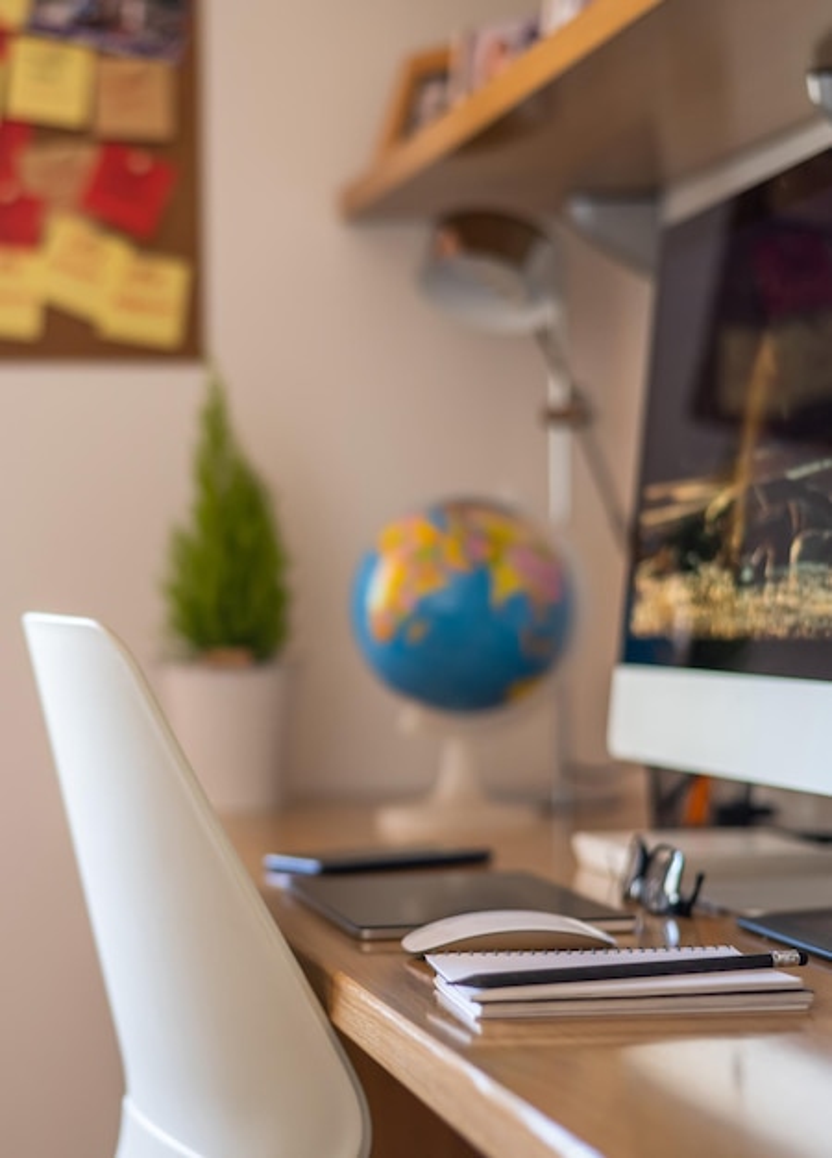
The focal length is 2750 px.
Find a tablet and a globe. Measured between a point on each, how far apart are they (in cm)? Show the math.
Tablet: pixel (439, 899), depth: about 172.8 cm
Globe: pixel (463, 605), depth: about 216.8 cm
Difference across the image: about 18.2 cm
Depth difference = 216.8 - 172.8 = 44.0 cm
Straight-line distance = sqrt(difference across the image^2 + depth difference^2) = sqrt(18.2^2 + 44.0^2) = 47.6 cm
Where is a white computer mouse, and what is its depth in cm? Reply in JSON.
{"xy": [505, 933], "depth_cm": 149.9}
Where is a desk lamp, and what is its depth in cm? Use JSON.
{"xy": [520, 306], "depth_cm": 233.7}
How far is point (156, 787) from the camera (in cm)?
152.2
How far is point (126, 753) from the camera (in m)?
1.529
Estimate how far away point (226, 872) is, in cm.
152.0
